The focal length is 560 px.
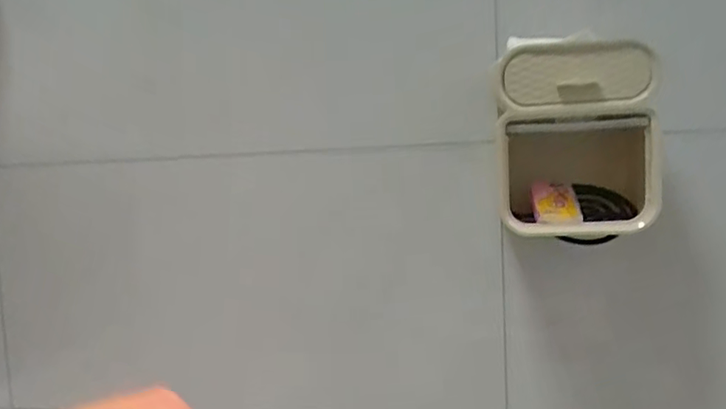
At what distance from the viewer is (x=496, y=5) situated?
672mm

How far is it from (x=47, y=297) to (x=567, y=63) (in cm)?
93.0

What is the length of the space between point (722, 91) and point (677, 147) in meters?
0.08

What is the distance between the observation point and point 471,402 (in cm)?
82.3

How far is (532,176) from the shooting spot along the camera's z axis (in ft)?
2.24

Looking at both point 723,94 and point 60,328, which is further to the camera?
point 60,328

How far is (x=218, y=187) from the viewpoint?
883 millimetres

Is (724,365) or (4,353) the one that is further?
(4,353)

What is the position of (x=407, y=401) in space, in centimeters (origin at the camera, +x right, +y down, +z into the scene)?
(6.7, 29.7, 83.7)

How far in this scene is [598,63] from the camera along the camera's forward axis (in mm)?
617

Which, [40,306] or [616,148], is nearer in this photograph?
[616,148]

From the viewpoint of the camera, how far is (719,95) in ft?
2.17

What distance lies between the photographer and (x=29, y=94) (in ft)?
2.98

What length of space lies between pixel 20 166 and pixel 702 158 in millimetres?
1059

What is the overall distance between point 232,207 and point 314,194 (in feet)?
0.48

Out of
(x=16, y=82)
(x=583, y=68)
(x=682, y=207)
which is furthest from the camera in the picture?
(x=16, y=82)

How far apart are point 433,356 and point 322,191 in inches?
11.80

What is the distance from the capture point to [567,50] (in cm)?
61.9

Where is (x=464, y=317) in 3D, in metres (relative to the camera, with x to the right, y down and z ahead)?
(0.148, 0.164, 0.811)

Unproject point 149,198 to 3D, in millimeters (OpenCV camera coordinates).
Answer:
(-359, -11, 936)

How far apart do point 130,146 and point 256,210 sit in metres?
0.24

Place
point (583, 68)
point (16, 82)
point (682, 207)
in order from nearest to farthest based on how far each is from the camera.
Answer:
point (583, 68), point (682, 207), point (16, 82)

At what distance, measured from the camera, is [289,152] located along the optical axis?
2.567 feet
